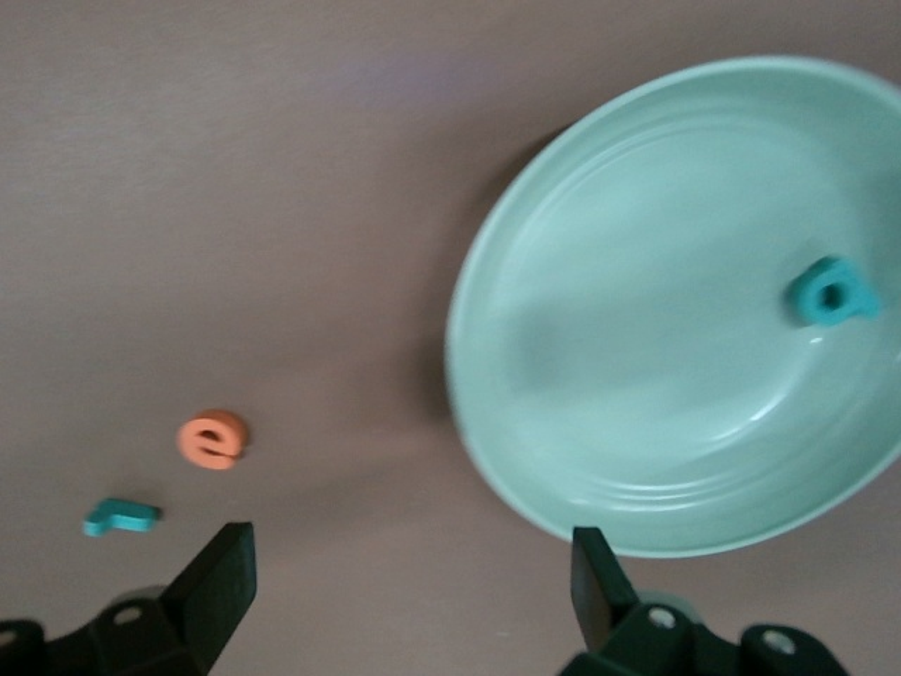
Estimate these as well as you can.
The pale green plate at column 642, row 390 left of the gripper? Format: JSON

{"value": false}

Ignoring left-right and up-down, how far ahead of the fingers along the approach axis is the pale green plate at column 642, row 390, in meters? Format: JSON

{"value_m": 0.073}

